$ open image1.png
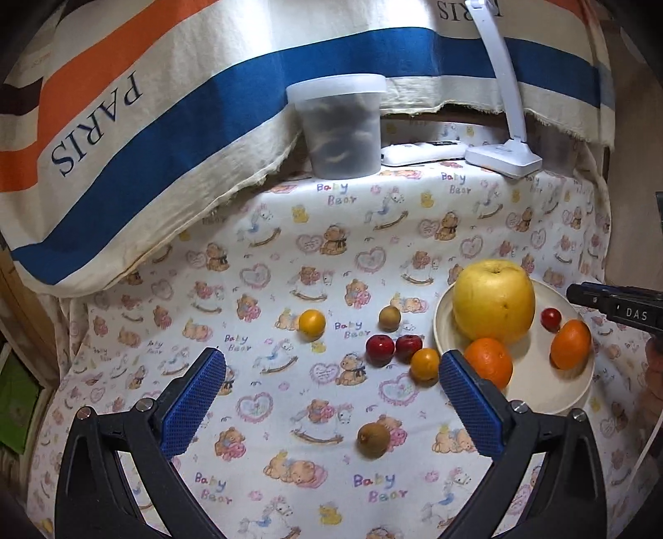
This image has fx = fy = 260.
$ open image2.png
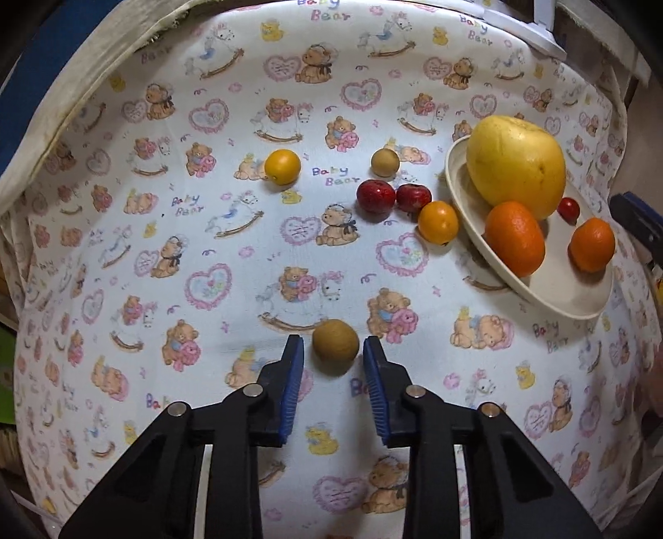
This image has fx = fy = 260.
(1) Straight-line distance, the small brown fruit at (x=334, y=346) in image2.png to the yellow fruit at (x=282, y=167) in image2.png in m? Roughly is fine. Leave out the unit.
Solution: 0.14
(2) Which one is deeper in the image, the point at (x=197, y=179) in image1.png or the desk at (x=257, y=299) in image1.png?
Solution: desk at (x=257, y=299) in image1.png
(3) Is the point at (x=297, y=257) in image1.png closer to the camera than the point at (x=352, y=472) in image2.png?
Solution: no
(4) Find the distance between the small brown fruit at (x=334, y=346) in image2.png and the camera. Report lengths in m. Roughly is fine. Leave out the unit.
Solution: 0.12
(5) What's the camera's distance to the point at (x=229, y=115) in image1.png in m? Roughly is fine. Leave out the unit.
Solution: 0.17
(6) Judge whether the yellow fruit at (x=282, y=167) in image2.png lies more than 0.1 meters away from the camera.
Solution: yes
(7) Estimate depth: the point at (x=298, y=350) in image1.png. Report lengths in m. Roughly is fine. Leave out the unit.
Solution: 0.26
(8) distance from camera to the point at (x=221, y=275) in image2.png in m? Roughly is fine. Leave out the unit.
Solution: 0.16
